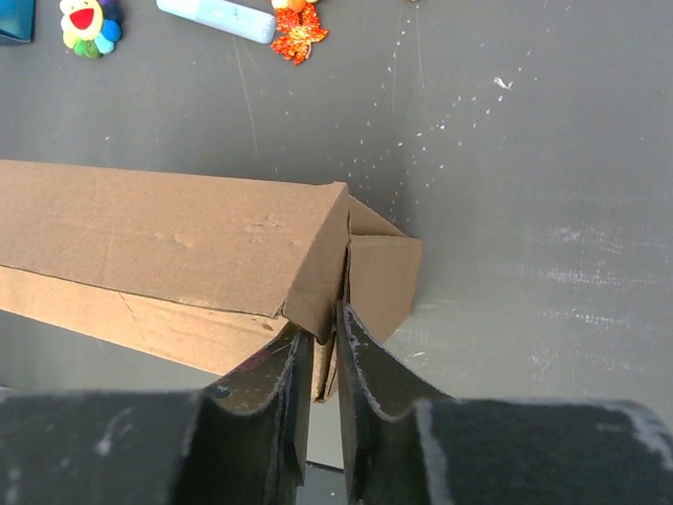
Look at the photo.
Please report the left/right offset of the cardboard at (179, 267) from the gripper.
Left: 4.9 centimetres

